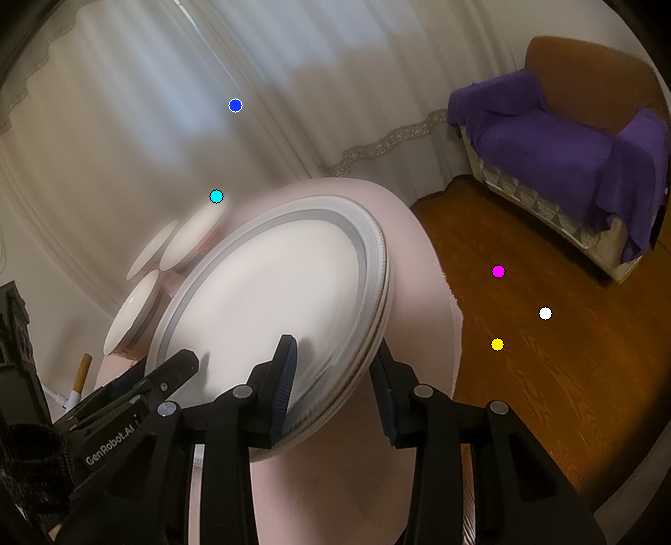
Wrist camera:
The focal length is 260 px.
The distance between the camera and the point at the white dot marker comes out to 0.600 m.
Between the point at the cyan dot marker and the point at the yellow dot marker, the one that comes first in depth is the point at the yellow dot marker.
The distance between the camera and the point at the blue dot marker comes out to 0.733 m.
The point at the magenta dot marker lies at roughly 0.786 m from the camera.
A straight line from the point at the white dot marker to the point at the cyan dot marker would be 1.281 m long.
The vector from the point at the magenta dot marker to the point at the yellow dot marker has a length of 0.284 m.
